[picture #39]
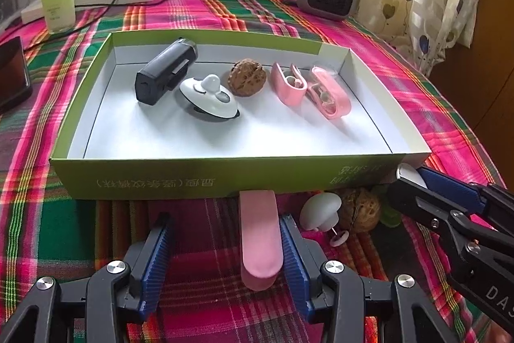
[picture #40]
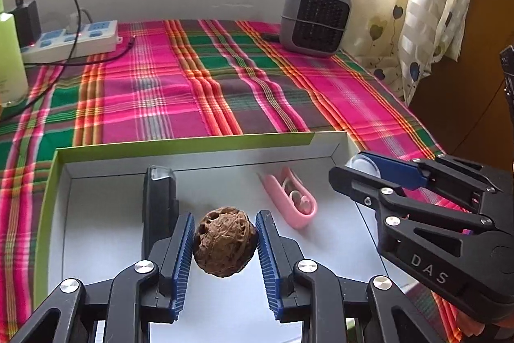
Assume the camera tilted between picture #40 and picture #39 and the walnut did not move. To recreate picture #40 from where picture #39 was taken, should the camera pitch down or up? up
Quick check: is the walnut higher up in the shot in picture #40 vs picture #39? no
